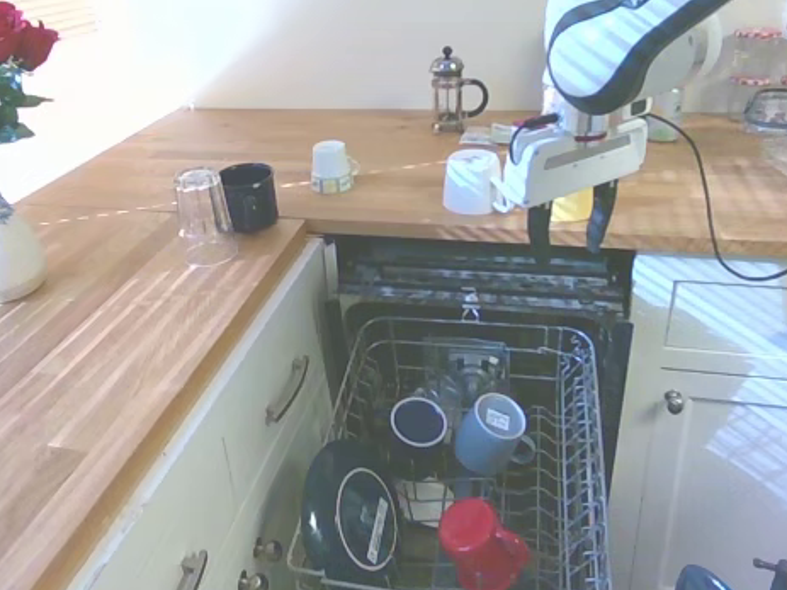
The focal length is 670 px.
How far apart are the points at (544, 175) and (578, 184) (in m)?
0.058
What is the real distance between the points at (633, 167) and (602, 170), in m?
0.053
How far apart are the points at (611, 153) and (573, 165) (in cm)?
5.9
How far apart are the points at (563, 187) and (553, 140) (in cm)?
6.3
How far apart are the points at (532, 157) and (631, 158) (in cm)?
16.2
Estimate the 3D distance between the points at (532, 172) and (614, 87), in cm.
16.8
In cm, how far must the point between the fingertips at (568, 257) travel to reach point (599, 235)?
4.7
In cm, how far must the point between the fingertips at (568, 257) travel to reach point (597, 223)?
5.5
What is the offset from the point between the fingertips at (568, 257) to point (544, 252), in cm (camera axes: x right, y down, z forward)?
-4.2, -1.0, -4.1
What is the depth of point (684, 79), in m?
0.632
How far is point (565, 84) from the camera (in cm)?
60.8
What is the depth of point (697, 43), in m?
0.616
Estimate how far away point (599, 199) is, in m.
0.821
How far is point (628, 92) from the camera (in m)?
0.583
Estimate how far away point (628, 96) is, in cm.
58.9
